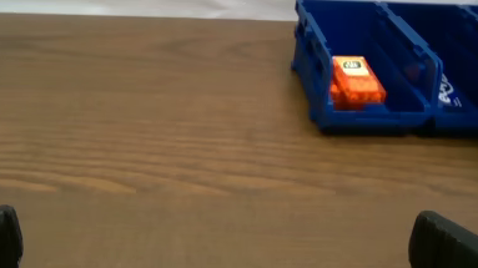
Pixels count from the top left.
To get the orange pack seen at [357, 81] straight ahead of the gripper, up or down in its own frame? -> Down.
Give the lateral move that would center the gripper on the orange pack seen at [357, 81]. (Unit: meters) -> 0.125 m to the right.
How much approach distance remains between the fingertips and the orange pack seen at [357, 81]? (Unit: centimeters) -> About 28.4 cm.
